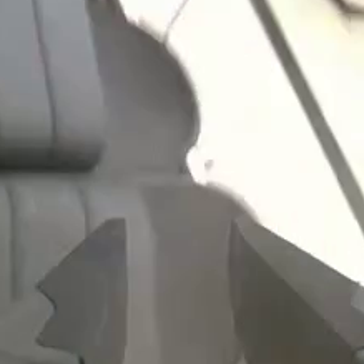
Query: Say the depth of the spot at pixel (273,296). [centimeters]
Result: The spot at pixel (273,296) sits about 8.3 centimeters away.
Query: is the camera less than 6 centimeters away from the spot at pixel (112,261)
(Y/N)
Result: N.
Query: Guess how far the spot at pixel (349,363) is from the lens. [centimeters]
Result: Approximately 6.3 centimeters.
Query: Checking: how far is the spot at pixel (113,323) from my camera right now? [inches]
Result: It's 3.1 inches away.
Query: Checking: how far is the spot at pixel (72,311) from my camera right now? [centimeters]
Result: The spot at pixel (72,311) sits about 6.7 centimeters away.
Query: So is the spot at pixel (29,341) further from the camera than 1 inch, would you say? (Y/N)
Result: Y.
